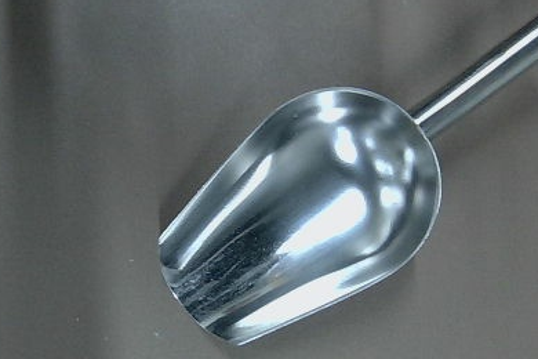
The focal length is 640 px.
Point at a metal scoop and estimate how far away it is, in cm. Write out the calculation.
Location: (312, 217)
Edge pixels: (350, 89), (426, 239)
Apparent size = √((426 − 350)² + (239 − 89)²) = 168 px
Physical size ≈ 8.3 cm
Depth = focal length × physical size ÷ apparent size = 640 × 8.3 ÷ 168 = 31.6 cm
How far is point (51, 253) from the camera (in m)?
0.35
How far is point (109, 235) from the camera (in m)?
0.35
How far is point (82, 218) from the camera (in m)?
0.35
